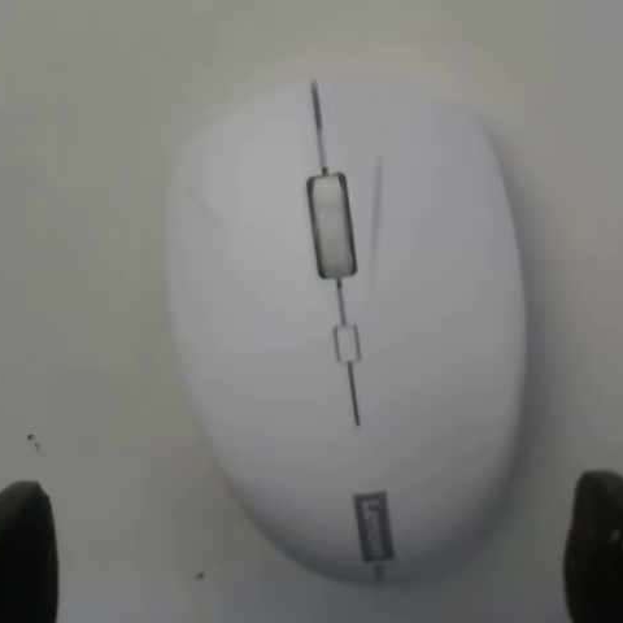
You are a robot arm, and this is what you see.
Give the vertical distance between the gripper's pointing direction and the mouse at (345,279) in the hand-mounted camera view. I need it in metres. Up: 0.033 m.
How far in front of the tool tip does the mouse at (345,279) sit along the approach axis, ignoring sideways offset? I need it in metres. 0.013 m.
how far left or right do the fingers have to go to be in line with the mouse at (345,279)
I need it in metres. Right: 0.007 m.
